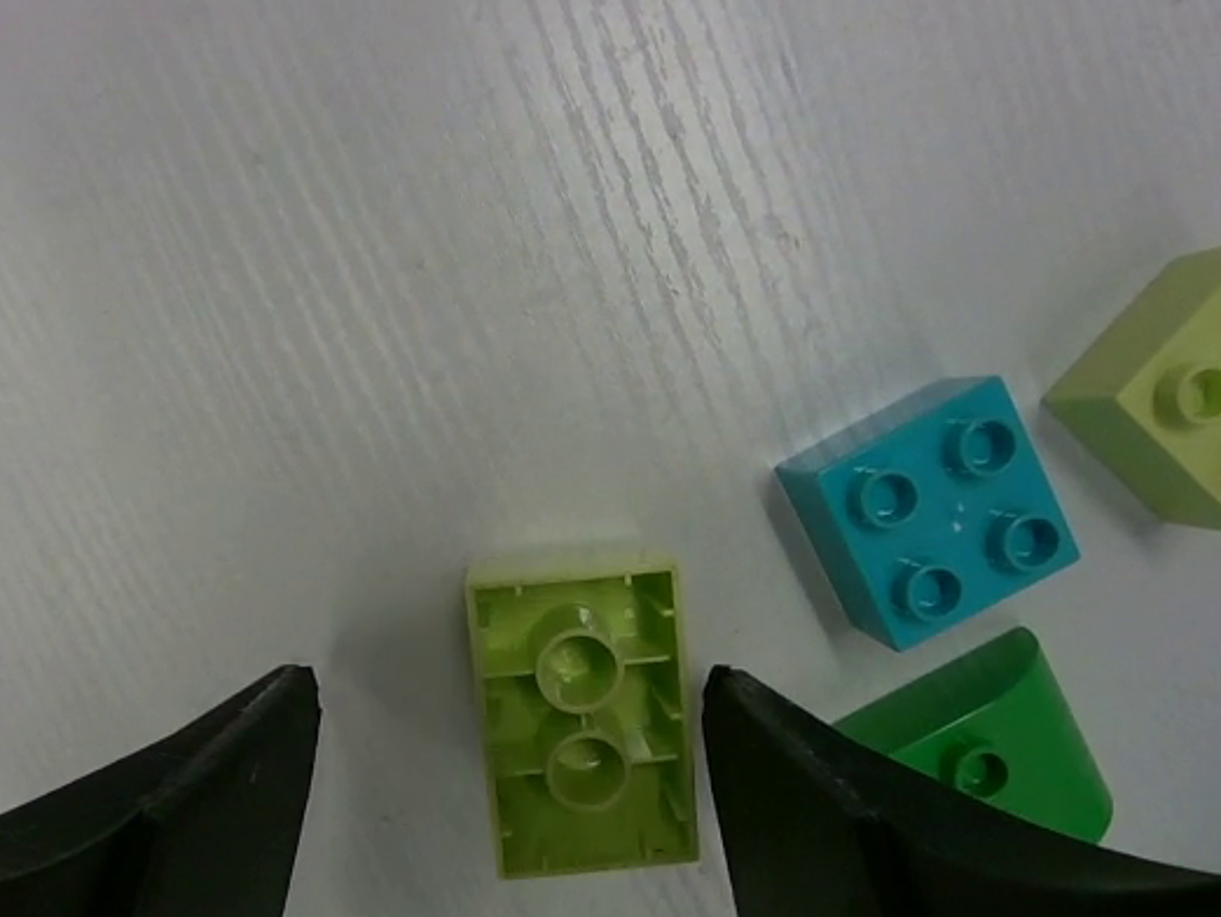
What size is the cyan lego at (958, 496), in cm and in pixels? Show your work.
Actual size: about 3.4 cm
Edge pixels: (823, 564), (1036, 458)
Apparent size = sqrt((1036 - 823)^2 + (564 - 458)^2) = 238 px
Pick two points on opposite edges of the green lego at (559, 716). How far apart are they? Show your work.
Actual size: about 3.1 cm
Edge pixels: (483, 724), (686, 703)
Apparent size = sqrt((686 - 483)^2 + (724 - 703)^2) = 204 px
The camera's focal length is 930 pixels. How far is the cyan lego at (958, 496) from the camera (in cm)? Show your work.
Distance from the camera = focal length * actual size / apparent size = 930 * 3.4 / 238 = 13.3 cm
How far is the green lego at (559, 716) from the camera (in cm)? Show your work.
Distance from the camera = focal length * actual size / apparent size = 930 * 3.1 / 204 = 14.1 cm
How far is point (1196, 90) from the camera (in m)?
0.143
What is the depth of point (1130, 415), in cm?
13.4
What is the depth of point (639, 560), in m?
0.154
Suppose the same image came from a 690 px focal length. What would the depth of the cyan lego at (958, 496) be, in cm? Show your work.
Distance from the camera = focal length * actual size / apparent size = 690 * 3.4 / 238 = 9.9 cm
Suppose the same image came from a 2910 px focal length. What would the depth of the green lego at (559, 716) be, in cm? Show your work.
Distance from the camera = focal length * actual size / apparent size = 2910 * 3.1 / 204 = 44.2 cm
